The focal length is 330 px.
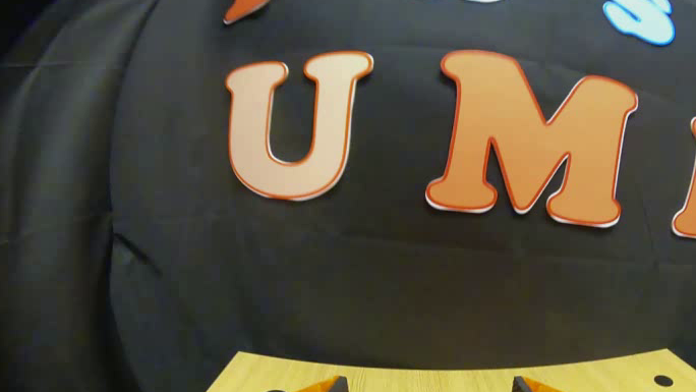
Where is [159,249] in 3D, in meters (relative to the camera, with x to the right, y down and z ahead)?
(-0.408, 0.104, 0.599)

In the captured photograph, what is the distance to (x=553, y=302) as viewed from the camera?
46.8 centimetres

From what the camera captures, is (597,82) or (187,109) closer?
(597,82)

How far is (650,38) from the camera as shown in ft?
1.117

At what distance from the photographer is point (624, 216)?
1.355ft

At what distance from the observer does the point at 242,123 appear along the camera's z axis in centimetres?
51.9

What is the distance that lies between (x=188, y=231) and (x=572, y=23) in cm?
80.3

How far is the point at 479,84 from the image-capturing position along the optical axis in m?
0.436

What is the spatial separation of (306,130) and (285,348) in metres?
0.474

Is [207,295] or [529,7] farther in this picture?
[207,295]

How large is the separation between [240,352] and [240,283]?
20.3 cm

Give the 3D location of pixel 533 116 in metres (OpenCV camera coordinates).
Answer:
(0.270, -0.150, 0.426)

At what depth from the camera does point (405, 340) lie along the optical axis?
1.760 ft

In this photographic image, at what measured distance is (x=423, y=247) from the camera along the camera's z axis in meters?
0.499

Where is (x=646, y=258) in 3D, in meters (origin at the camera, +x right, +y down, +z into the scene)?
(0.544, 0.109, 0.403)

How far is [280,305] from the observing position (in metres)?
0.571

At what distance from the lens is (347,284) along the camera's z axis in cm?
53.5

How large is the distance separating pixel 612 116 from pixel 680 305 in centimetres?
50.8

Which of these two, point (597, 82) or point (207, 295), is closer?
point (597, 82)

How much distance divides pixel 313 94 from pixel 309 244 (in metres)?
0.274

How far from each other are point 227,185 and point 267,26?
1.065 ft
